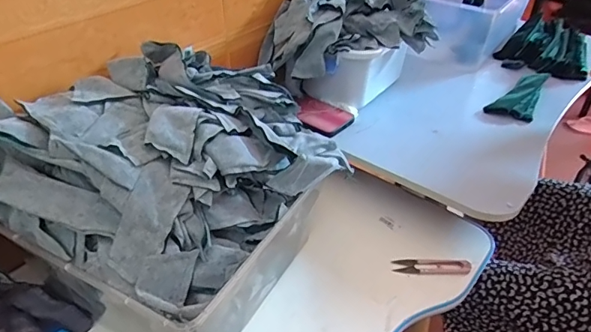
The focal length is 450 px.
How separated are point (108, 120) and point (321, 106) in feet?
1.332

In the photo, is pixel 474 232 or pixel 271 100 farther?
pixel 474 232

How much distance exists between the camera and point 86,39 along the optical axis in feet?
1.909

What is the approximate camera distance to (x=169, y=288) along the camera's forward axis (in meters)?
0.451

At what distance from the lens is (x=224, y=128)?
50.5 cm

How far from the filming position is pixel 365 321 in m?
0.558

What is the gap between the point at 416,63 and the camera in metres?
0.999

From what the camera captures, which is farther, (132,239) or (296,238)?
(296,238)

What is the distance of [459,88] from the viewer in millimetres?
930

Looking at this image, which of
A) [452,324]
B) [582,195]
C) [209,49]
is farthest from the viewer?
[582,195]

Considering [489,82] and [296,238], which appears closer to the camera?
[296,238]

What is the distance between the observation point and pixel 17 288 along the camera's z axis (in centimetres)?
54.2

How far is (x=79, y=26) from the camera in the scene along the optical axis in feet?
1.865

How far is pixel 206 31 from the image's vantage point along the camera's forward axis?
2.378 feet

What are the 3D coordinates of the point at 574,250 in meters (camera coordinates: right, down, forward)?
(0.547, 0.166, 0.894)

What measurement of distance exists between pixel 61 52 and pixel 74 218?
228 mm

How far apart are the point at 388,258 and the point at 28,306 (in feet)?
1.519

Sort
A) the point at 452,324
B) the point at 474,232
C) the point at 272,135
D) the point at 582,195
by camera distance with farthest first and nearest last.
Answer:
1. the point at 582,195
2. the point at 452,324
3. the point at 474,232
4. the point at 272,135

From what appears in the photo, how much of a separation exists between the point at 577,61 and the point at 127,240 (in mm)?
1109

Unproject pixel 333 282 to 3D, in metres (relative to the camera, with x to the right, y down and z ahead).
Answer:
(0.050, 0.153, 0.598)

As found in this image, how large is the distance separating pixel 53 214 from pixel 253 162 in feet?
0.690

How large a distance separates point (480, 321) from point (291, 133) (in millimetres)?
562

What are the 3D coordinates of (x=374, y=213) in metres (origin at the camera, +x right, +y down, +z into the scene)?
(0.122, 0.073, 0.701)
